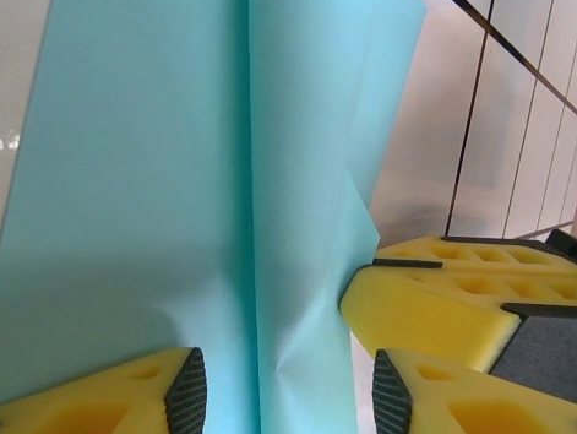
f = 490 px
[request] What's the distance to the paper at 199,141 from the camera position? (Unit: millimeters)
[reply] 89
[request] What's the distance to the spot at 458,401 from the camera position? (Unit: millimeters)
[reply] 71
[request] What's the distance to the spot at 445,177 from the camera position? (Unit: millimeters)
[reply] 192
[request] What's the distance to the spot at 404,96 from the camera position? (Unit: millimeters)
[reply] 149
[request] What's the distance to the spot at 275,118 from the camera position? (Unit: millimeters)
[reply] 97
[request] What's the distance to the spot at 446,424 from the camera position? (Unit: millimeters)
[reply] 64
